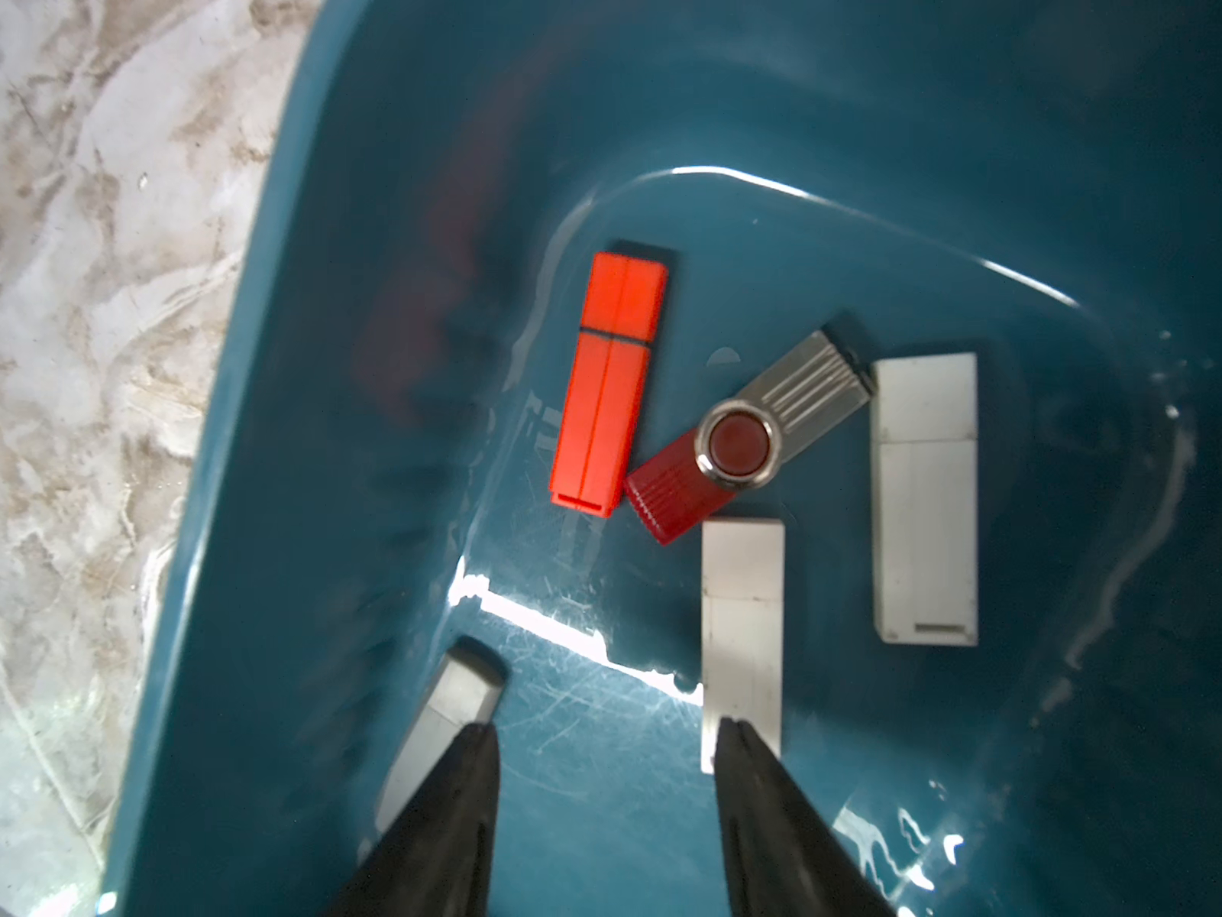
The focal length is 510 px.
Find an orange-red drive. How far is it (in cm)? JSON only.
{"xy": [628, 281], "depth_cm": 11.3}
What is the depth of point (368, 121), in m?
0.070
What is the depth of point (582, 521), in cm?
12.8
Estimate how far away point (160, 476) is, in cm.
16.2
